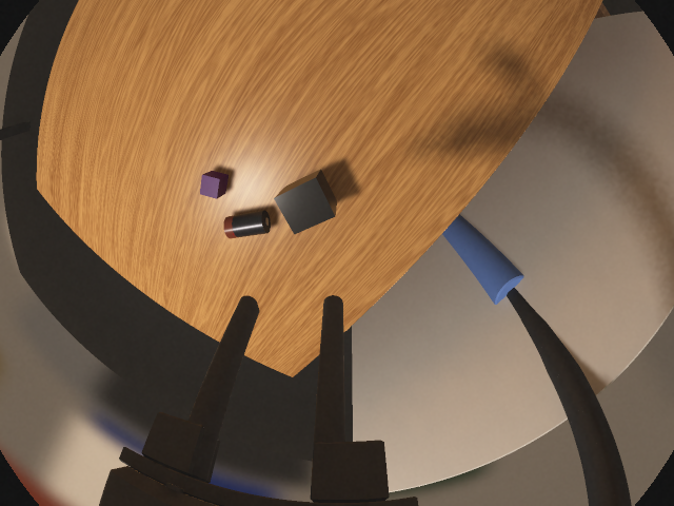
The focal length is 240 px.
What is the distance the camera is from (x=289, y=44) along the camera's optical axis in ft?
0.734

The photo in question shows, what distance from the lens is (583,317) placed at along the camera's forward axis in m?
0.212

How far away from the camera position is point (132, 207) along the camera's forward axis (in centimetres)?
33.3

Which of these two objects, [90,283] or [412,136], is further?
[90,283]

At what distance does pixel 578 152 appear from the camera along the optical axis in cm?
30.6

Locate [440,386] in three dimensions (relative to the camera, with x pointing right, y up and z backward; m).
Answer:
(0.200, -0.257, -0.391)

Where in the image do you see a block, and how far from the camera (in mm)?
(306, 201), 266 mm

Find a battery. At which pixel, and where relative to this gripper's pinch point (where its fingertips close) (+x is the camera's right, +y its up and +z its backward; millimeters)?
(246, 225), offset (-98, 64, -192)

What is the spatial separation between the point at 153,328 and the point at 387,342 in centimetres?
219.0

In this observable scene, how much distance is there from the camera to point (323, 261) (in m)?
0.373

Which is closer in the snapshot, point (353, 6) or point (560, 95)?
point (353, 6)

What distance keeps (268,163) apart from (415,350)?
49.0 centimetres

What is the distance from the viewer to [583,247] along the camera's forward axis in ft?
0.832

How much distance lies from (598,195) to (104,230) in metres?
0.987

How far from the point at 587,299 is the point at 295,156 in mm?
475

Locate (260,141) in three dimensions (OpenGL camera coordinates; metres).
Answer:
(-0.101, 0.147, -0.288)

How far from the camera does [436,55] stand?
22.1 centimetres

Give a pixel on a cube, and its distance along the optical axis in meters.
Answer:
[214,185], 0.289 meters

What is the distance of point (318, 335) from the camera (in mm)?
454

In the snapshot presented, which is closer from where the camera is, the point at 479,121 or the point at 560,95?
the point at 479,121
